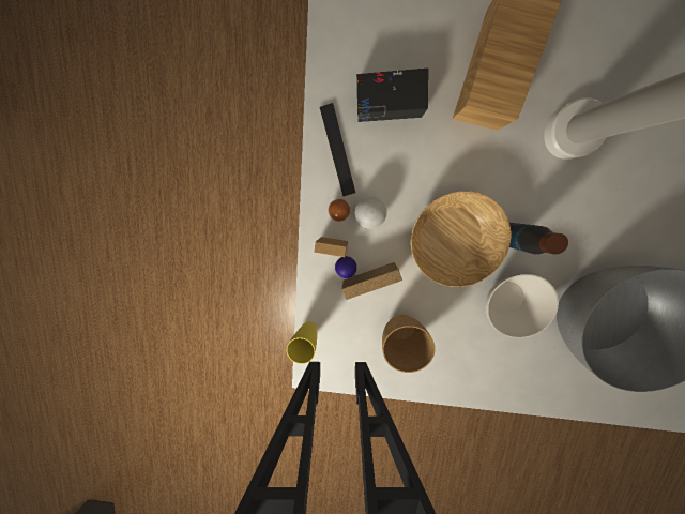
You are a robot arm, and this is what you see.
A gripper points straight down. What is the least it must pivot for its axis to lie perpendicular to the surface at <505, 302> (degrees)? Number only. 0
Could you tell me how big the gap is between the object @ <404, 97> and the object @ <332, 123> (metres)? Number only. 0.034
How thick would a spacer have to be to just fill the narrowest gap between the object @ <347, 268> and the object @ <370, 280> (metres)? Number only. 0.006
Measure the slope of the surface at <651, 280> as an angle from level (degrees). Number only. 64
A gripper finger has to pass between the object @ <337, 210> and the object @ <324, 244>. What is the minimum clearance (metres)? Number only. 0.036
